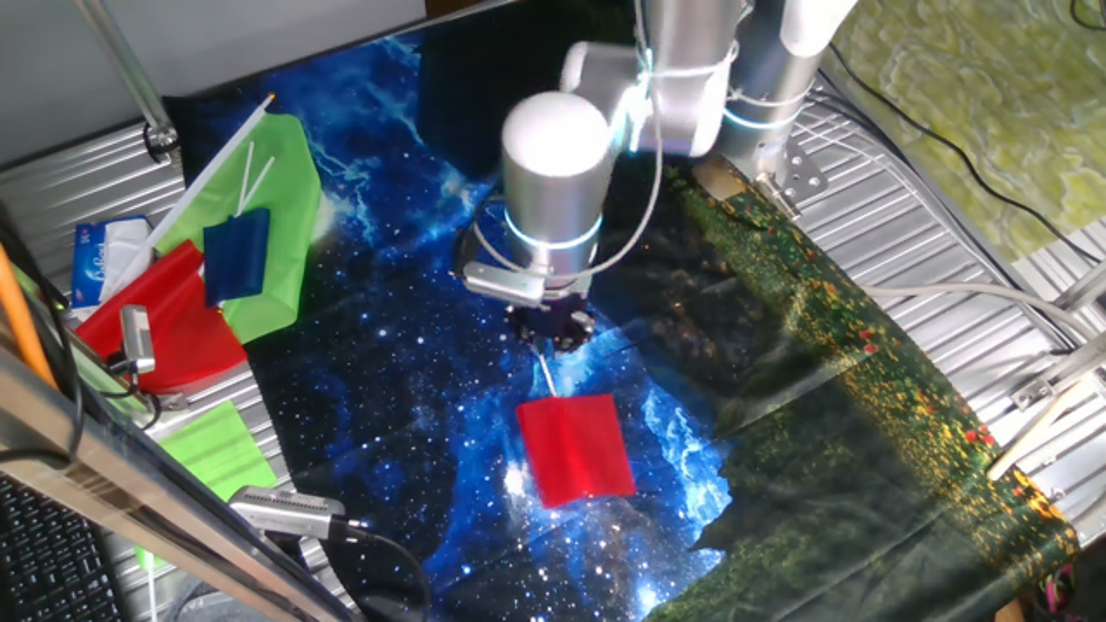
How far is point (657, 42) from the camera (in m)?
0.735
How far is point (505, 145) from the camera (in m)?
0.704
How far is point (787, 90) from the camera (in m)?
1.016
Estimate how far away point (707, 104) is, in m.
0.760
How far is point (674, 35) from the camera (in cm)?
71.6
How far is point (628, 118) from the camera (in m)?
0.750
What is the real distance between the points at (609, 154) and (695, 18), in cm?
14.0
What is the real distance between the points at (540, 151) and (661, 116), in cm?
16.5
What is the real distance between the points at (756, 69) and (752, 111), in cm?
6.8
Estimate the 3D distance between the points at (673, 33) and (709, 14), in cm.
3.6
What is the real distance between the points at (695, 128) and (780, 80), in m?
0.290
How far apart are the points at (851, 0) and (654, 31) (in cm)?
32.2
